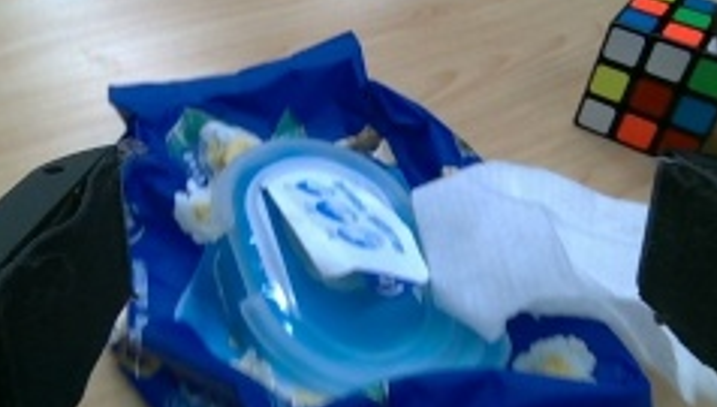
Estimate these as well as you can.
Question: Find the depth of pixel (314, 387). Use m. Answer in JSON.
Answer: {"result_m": 0.182}

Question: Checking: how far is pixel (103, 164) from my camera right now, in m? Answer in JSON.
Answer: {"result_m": 0.088}

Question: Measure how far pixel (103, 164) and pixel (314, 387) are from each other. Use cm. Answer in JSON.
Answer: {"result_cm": 11.1}

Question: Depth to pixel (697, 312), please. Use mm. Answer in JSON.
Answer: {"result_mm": 90}

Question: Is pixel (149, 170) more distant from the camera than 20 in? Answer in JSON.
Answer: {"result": false}

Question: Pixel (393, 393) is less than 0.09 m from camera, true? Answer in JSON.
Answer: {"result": false}

